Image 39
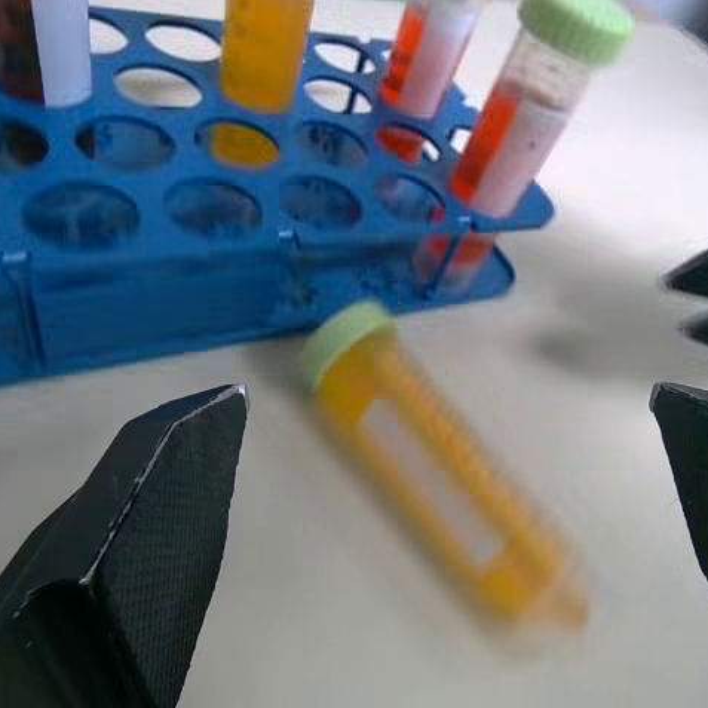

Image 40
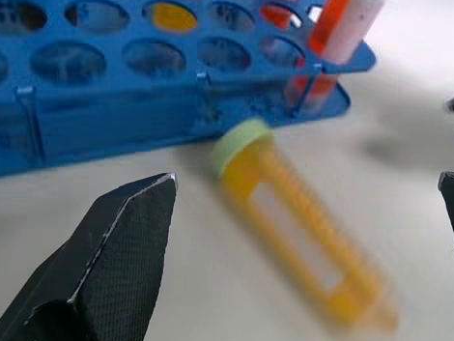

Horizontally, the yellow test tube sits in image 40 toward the right.
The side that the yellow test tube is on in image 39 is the right.
